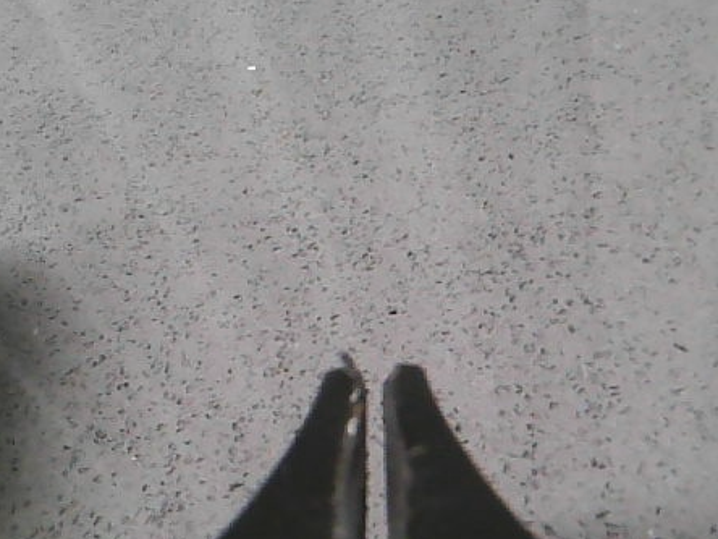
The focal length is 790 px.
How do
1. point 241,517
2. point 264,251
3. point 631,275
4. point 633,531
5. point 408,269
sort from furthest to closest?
point 264,251
point 408,269
point 631,275
point 633,531
point 241,517

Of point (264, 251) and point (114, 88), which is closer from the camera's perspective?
point (264, 251)

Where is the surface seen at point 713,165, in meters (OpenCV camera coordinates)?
(0.128, -0.038, 0.285)

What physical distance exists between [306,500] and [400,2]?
37.3 centimetres

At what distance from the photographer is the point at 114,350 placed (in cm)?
28.8

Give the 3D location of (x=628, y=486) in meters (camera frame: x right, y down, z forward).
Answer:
(0.071, 0.057, 0.215)

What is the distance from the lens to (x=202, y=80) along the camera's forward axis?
0.404m

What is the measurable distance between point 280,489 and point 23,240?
29.5cm

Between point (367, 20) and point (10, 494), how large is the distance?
277 millimetres

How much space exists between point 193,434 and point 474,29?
237mm

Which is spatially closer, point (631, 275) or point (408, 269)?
point (631, 275)

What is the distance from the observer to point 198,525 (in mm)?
235

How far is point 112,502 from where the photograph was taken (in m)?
0.246

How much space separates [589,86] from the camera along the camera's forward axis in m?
0.332

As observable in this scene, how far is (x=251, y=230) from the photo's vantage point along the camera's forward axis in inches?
12.44

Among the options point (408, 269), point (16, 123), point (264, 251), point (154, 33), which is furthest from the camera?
point (154, 33)

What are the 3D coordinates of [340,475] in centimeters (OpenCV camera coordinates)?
(-0.2, 2.2, 8.6)

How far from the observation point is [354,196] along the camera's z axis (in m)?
0.317

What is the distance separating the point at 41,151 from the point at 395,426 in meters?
0.343

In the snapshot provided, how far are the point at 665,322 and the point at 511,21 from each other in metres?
0.192

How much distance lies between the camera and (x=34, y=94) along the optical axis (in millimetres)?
429

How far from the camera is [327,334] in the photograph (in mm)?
272
